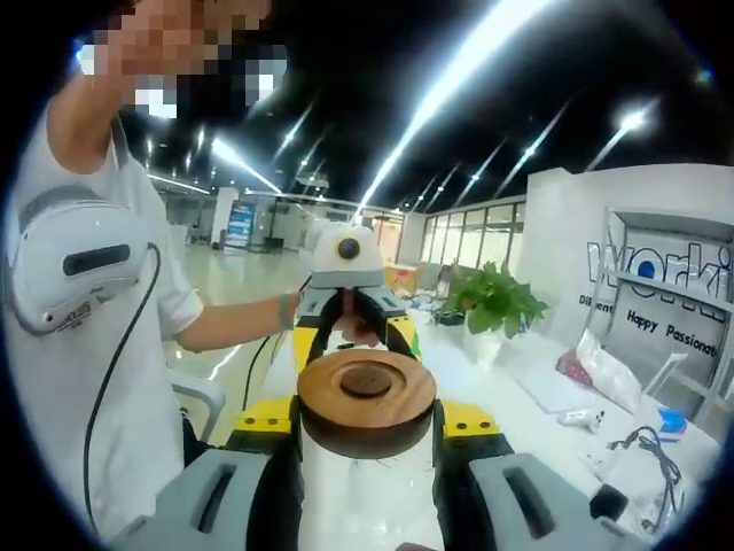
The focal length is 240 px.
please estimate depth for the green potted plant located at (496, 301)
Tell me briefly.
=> Looks like 70.8 cm.
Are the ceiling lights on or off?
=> The ceiling lights are on.
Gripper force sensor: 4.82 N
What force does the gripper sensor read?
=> The gripper force sensor reads 4.82 N.
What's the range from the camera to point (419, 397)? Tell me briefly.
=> Close to 10.0 cm.
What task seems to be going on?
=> Gripping a round wooden object
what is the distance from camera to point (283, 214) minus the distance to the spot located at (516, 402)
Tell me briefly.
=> Point (283, 214) is 482.6 cm farther back.
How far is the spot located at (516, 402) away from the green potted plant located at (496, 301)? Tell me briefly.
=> The distance is about 34.3 cm.
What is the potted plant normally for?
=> Decorating a room
